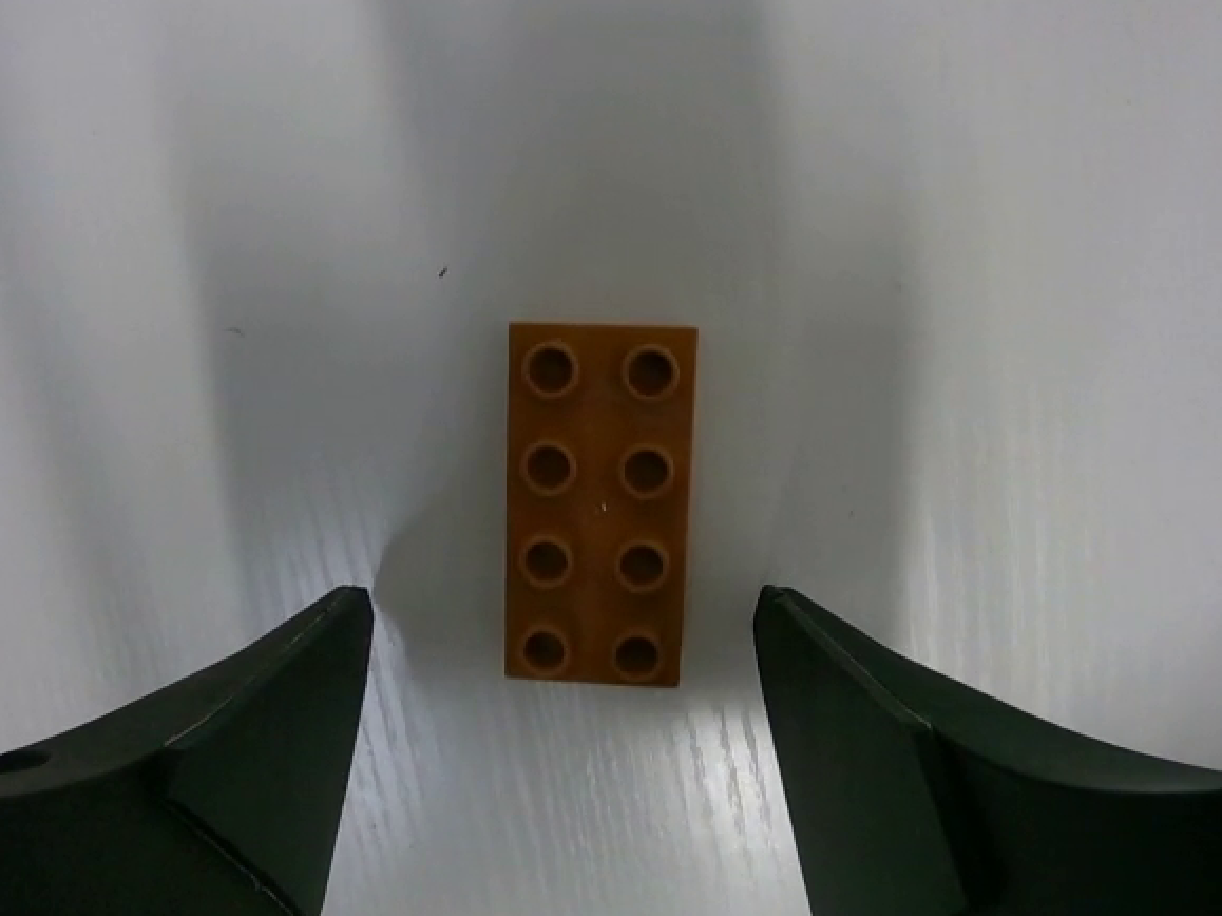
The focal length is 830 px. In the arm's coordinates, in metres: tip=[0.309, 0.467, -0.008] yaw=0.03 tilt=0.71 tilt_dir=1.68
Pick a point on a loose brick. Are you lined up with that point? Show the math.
Loose brick: at (602, 456)
Spot straight below the gripper: (561, 607)
Gap right in the image ~ 0.008 m
Gap up in the image ~ 0.028 m
Image right, in the arm's axes = (cos(yaw), sin(yaw)) = (cos(0.03), sin(0.03)) = (1.000, 0.030)
Image up, in the arm's axes = (-sin(yaw), cos(yaw)) = (-0.030, 1.000)
Move = gap right * image right + gap up * image up = 0.008 * (1.000, 0.030) + 0.028 * (-0.030, 1.000) = (0.007, 0.028) m
Goal = tip + move = (0.309, 0.467) + (0.007, 0.028) = (0.316, 0.495) m
Distance to move = sqrt(0.007**2 + 0.028**2) = 0.029 m
Lined up (within 0.02 m)? 0.029 >= 0.02, so no
